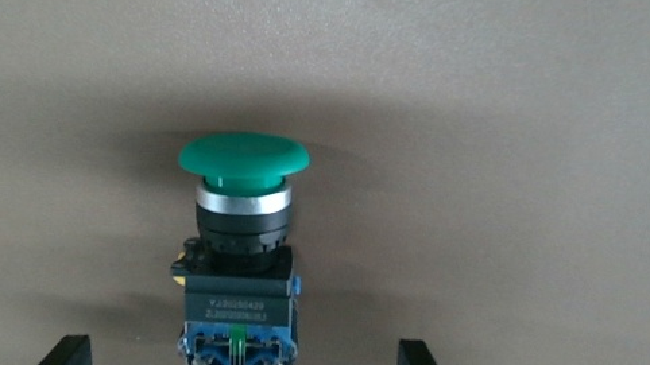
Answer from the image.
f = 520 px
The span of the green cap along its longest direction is 4 cm.
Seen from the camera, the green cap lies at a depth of 15 cm.
